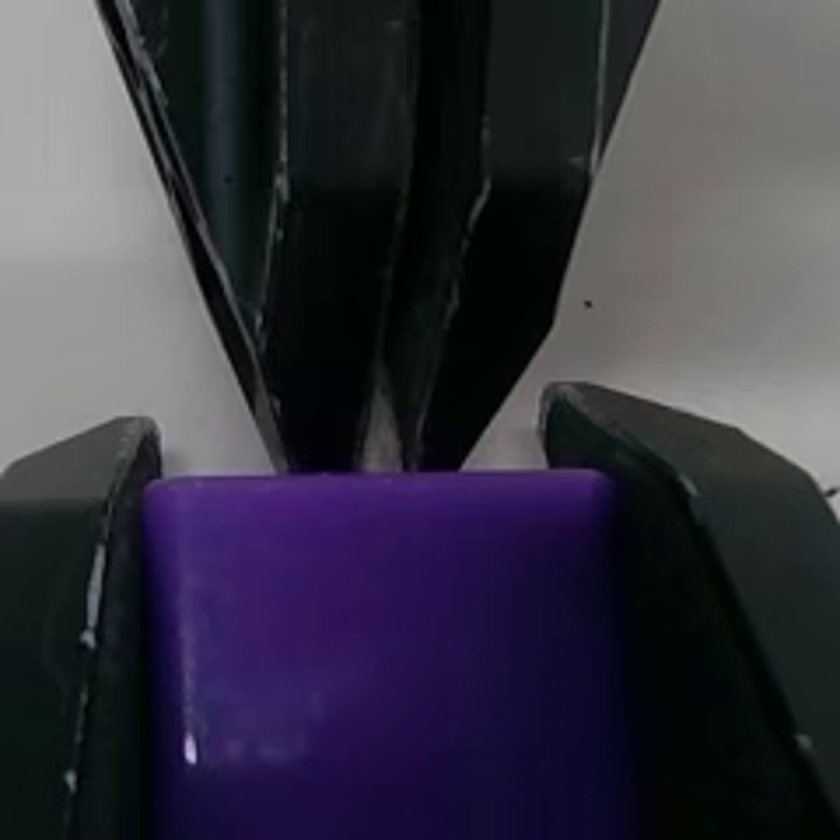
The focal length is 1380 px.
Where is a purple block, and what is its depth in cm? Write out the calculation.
Position in the image: (390, 740)
Edges: (157, 737), (622, 733)
Size in the image = sqrt((622 - 157)^2 + (737 - 733)^2) = 465 px
Real size: about 2.6 cm
Depth = focal length * real size / size in the image = 1380 * 2.6 / 465 = 7.7 cm
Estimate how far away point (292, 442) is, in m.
0.092
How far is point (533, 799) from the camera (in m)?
0.074
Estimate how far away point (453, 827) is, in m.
0.074
